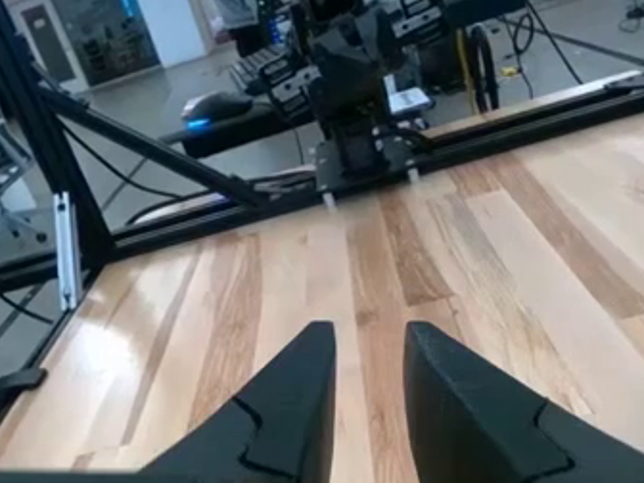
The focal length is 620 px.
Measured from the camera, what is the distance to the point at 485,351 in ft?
1.411

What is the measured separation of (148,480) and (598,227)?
1.837ft

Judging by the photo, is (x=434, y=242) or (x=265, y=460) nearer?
(x=265, y=460)

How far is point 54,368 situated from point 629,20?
4690 millimetres

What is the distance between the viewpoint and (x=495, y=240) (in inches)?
22.37

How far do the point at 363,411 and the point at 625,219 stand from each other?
29.4 cm

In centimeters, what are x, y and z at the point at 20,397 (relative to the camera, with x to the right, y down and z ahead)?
(-27.4, 14.2, 55.6)

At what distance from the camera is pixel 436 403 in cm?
8.4

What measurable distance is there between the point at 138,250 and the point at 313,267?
0.973 ft

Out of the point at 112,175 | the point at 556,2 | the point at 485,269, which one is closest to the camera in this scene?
the point at 485,269

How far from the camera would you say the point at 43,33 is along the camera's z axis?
432.5 cm

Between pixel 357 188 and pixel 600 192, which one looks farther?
pixel 357 188

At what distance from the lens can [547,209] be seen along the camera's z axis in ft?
1.947

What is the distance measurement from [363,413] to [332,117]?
1.423 ft

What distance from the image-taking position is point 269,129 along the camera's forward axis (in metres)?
1.163

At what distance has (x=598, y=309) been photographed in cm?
43.5

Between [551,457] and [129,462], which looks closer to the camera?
[551,457]

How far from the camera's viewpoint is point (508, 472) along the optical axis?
6.2cm

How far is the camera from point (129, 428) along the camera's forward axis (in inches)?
18.50

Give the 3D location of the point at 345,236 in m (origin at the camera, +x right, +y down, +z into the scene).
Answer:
(0.026, -0.005, 0.674)

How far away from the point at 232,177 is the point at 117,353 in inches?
11.48

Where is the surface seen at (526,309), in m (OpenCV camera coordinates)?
(0.151, 0.050, 0.462)

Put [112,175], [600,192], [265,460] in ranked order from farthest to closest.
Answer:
1. [112,175]
2. [600,192]
3. [265,460]
